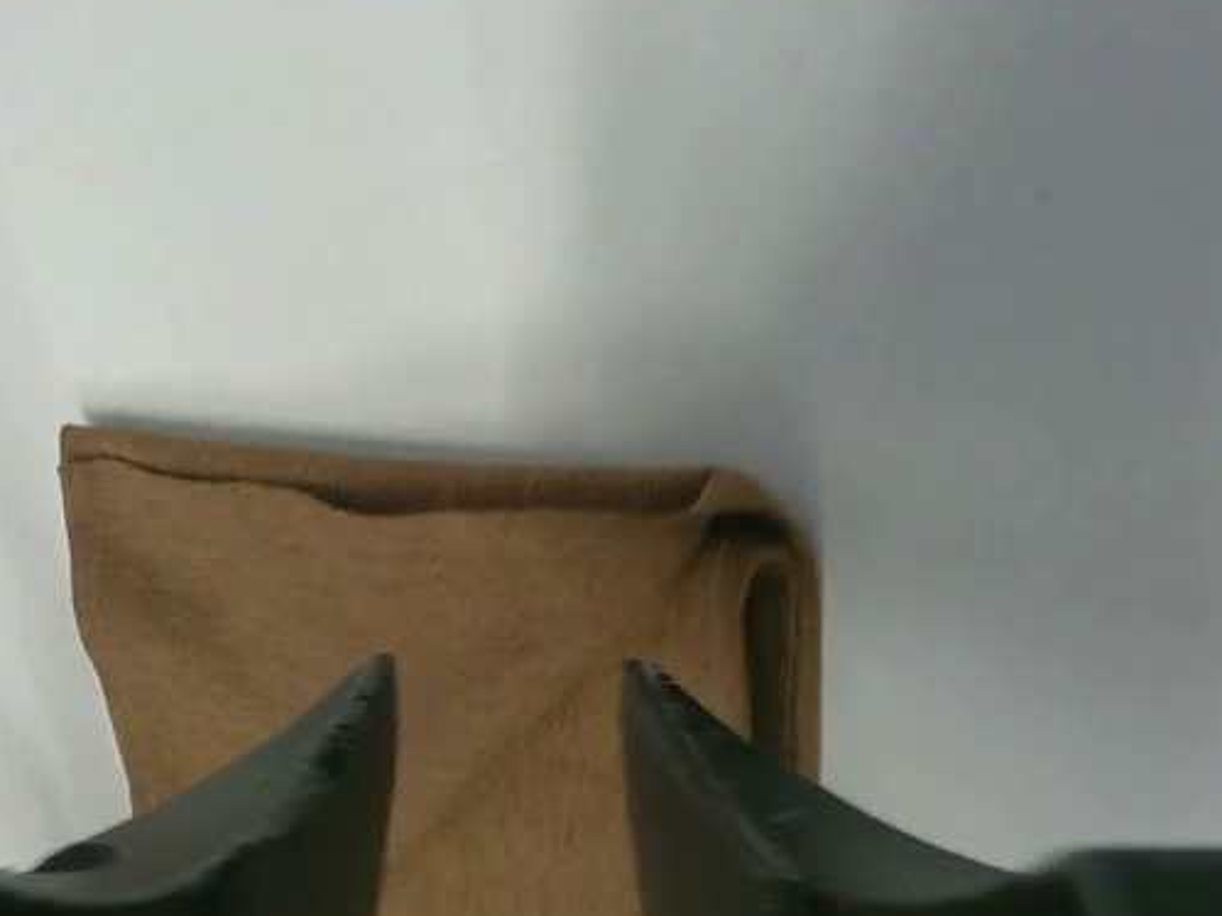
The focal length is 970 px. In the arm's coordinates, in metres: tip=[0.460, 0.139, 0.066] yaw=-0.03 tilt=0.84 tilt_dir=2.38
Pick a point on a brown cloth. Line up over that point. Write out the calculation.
Brown cloth: pixel (241, 571)
Going straight down, the gripper lands at: (657, 564)
Offset right in the picture ≈ -0.138 m
Offset up in the picture ≈ -0.040 m
Picture right, in the arm's axes = (cos(yaw), sin(yaw)) = (cos(-0.03), sin(-0.03)) = (1.000, -0.030)
Picture up, in the arm's axes = (-sin(yaw), cos(yaw)) = (0.030, 1.000)
Move = offset right * picture right + offset up * picture up = -0.138 * (1.000, -0.030) + (-0.040) * (0.030, 1.000) = (-0.139, -0.036) m
New position = tip + move = (0.460, 0.139) + (-0.139, -0.036) = (0.321, 0.103) m
Distance to move = sqrt((-0.139)^2 + (-0.036)^2) = 0.144 m
Lined up already (within 0.02 m)? 0.144 >= 0.02, so no
